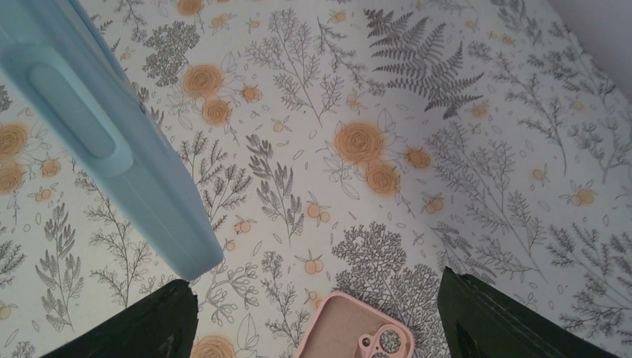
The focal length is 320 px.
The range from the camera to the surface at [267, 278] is 10.3 inches.
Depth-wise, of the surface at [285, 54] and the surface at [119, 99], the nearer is the surface at [119, 99].
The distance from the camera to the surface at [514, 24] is 13.5 inches.
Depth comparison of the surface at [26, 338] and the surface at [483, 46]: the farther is the surface at [483, 46].
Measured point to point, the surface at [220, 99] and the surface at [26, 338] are 10.0 inches apart.
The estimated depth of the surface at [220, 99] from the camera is 12.6 inches.
